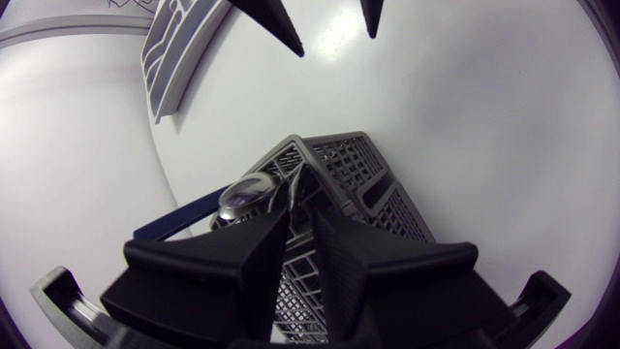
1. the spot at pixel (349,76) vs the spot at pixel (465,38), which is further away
The spot at pixel (349,76) is the more distant one.
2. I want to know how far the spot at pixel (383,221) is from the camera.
Somewhere near 14.5 cm.
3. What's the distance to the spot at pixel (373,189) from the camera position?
Around 16.4 cm.
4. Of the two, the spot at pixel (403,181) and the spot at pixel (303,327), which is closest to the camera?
The spot at pixel (303,327) is nearer the lens.
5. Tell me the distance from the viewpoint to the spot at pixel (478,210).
About 16.0 cm from the camera.
